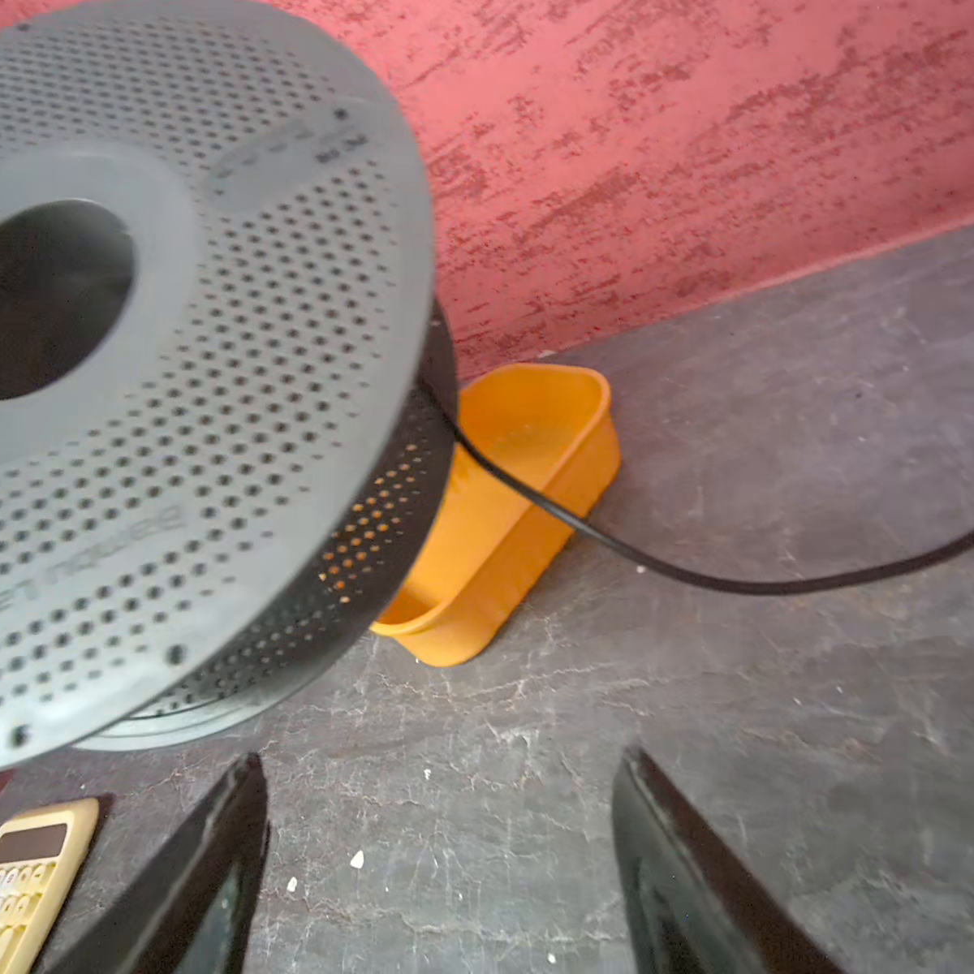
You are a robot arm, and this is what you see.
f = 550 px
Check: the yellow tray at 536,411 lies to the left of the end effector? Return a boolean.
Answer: False
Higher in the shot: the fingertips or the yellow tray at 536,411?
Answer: The yellow tray at 536,411.
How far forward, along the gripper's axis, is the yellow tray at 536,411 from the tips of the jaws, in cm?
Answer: Roughly 40.3 centimeters.
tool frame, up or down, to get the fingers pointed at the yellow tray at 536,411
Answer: Down.
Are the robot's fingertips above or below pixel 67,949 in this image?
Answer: Above.
